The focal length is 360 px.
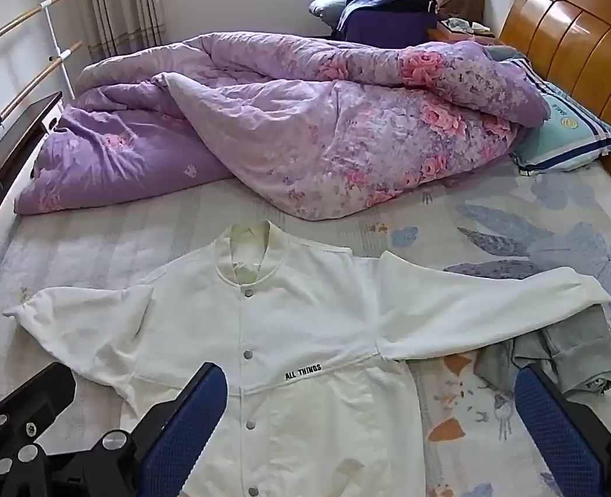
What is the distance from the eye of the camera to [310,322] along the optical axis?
67.0cm

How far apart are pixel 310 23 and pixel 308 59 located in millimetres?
2034

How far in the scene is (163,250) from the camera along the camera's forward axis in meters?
0.811

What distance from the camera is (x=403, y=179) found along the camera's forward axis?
801 millimetres

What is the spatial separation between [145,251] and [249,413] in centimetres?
46.5

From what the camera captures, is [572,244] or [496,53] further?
[496,53]

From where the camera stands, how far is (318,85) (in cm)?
94.6

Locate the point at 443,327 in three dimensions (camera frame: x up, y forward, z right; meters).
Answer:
(-0.144, 0.614, 0.252)

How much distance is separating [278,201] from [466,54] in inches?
24.23

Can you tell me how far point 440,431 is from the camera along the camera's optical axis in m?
0.514

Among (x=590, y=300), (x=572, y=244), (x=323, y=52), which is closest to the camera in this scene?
(x=590, y=300)

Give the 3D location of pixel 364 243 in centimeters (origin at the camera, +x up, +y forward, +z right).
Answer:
(1.1, 78.4, 13.0)

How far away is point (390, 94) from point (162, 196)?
26.22 inches

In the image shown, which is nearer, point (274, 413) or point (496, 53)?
point (274, 413)

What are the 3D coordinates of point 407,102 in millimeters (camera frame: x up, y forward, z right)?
(376, 838, 248)

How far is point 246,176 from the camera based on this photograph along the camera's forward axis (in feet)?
2.878

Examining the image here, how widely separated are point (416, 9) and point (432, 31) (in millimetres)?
176

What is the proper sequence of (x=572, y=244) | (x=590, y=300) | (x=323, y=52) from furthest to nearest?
(x=323, y=52) > (x=572, y=244) > (x=590, y=300)

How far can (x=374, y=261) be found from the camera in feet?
2.461

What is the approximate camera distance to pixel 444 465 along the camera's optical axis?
1.560 ft

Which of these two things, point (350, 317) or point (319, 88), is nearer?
point (350, 317)

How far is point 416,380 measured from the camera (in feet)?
1.888

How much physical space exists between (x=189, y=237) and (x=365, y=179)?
433 mm
